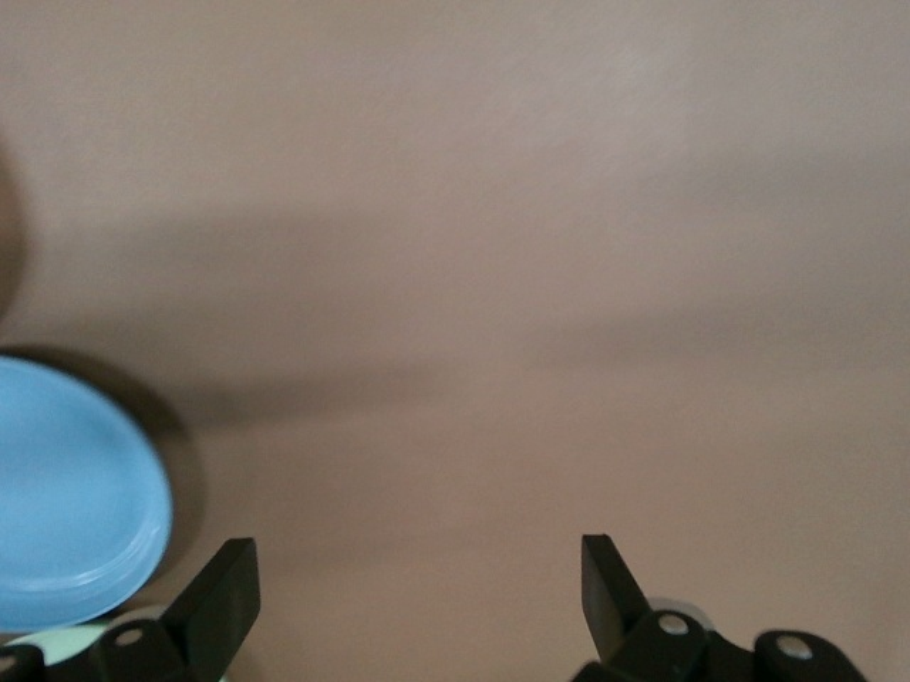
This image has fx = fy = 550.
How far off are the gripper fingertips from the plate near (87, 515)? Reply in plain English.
Measured from the fingertips, the plate near (87, 515) is 0.325 meters away.
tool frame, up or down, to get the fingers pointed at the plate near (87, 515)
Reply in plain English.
For pointing at the plate near (87, 515), the required vertical shift in the end effector's frame is down.
